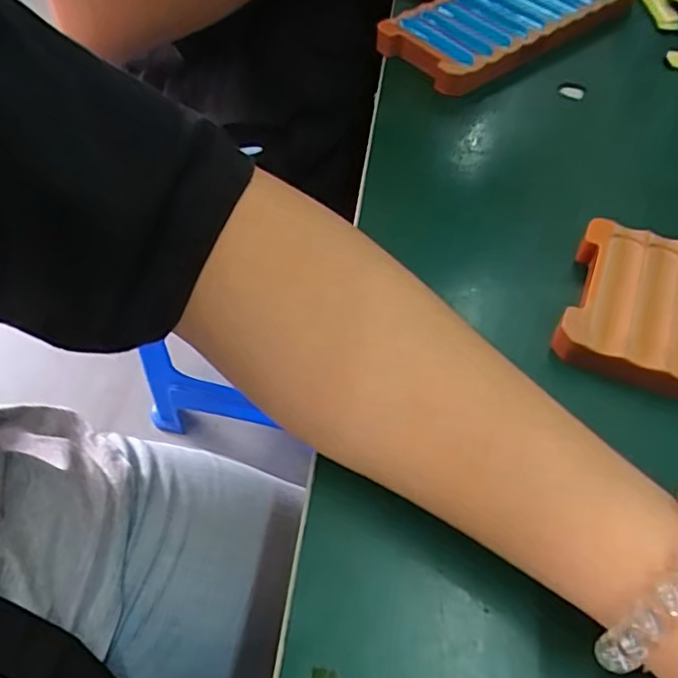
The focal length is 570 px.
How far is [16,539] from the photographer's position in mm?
324

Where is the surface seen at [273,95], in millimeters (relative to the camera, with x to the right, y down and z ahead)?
(-57, -211, 501)

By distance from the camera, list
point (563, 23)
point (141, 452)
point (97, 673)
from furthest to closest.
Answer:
point (141, 452)
point (563, 23)
point (97, 673)

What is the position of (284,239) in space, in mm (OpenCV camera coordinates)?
(-19, -35, 204)

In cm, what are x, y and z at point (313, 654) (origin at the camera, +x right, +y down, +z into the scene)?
(-0.8, 10.0, 17.8)

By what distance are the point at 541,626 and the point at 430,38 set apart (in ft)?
1.106

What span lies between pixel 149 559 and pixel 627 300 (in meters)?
0.327

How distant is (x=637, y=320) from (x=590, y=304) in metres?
0.020

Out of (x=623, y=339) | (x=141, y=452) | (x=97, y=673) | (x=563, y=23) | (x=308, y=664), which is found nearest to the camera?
(x=308, y=664)

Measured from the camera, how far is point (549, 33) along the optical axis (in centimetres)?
37.3

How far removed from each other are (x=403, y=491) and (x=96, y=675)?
263 mm

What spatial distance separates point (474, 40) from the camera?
35.9 centimetres

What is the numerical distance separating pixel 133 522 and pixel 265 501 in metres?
0.104

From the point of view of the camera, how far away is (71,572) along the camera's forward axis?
0.340 meters

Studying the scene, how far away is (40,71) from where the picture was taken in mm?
170

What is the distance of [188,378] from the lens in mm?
895

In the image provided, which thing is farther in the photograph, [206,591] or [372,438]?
[206,591]

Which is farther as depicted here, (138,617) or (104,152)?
(138,617)

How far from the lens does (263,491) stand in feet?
1.499

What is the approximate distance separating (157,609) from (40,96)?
32.2cm

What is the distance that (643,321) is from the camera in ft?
0.765

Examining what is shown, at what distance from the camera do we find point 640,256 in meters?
0.255
